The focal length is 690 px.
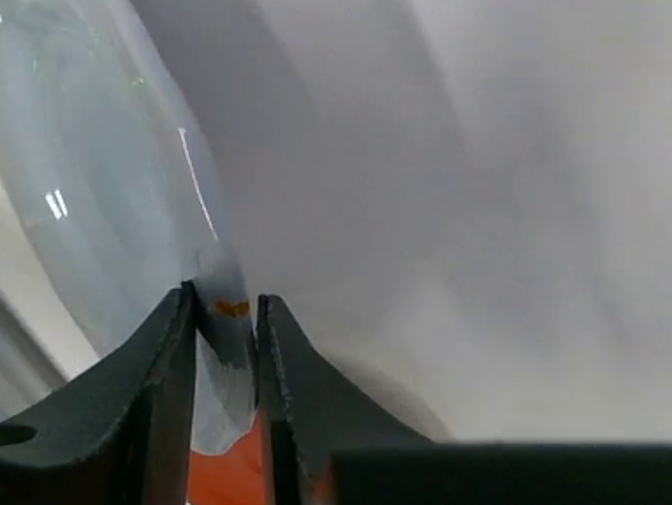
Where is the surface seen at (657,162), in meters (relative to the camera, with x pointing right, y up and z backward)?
(0.077, 0.022, -0.175)

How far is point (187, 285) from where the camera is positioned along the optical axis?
14.7 centimetres

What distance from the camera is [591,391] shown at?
22.8cm

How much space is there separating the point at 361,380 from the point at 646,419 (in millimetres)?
91

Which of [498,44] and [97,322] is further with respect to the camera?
[97,322]

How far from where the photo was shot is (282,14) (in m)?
0.17

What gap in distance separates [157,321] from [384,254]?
4.13 inches

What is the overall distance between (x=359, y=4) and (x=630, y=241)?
0.10 meters

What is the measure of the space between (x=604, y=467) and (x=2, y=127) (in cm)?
20.9

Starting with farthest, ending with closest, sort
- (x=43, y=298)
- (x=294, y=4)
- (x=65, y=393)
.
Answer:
(x=43, y=298)
(x=294, y=4)
(x=65, y=393)

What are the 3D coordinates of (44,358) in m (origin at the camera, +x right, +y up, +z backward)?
(-0.131, -0.048, -0.299)

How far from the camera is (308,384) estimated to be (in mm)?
94

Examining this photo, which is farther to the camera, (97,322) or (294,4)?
(97,322)

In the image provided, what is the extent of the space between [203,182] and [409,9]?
0.07 m

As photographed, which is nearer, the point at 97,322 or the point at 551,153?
the point at 551,153

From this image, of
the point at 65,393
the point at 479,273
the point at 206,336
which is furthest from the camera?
the point at 479,273

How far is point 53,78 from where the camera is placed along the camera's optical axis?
0.19m

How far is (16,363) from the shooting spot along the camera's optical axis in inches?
11.88

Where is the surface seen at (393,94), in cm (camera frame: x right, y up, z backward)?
(1.4, 4.1, -18.0)

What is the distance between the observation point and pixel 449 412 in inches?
9.88

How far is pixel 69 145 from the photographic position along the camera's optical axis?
0.664 ft

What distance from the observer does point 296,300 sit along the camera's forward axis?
0.770ft

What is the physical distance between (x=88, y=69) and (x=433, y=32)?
0.307 feet
